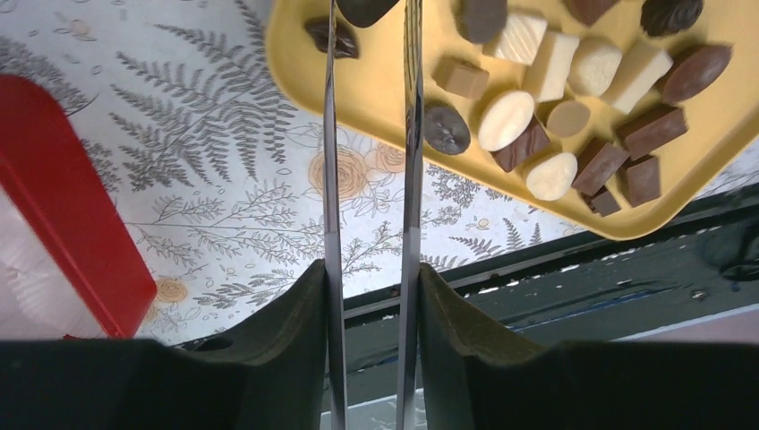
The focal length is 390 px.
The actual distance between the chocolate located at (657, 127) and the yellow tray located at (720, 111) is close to 6 centimeters.
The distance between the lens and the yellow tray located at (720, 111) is 25 centimeters.
